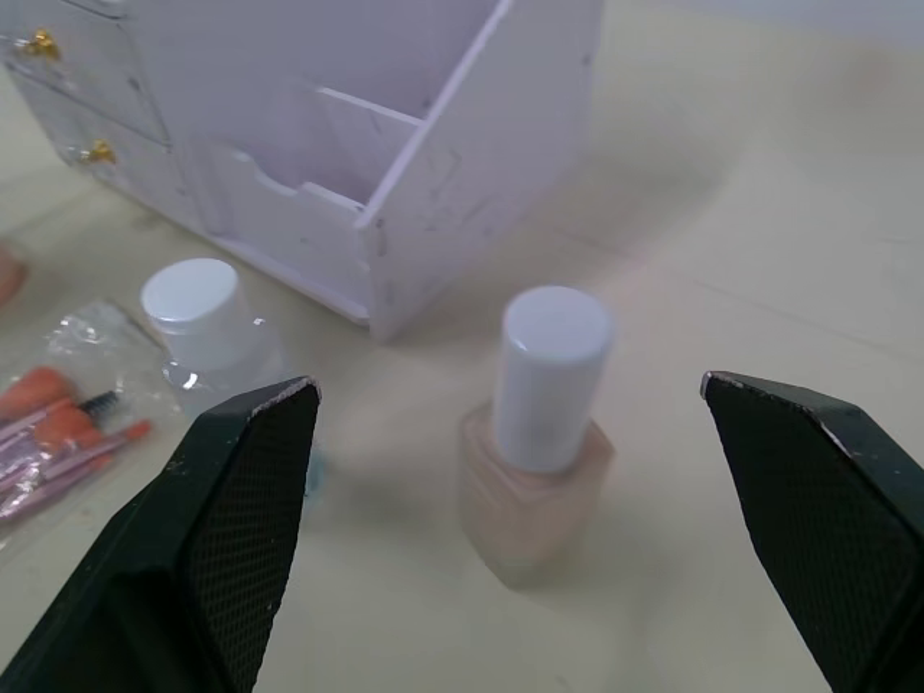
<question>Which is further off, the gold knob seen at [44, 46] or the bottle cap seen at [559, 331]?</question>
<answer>The gold knob.</answer>
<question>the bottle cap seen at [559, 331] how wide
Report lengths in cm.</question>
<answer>2 centimeters.</answer>
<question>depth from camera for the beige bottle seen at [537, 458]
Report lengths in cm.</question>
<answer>14 centimeters.</answer>
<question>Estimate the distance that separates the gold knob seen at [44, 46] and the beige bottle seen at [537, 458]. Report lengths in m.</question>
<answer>0.30 meters.</answer>
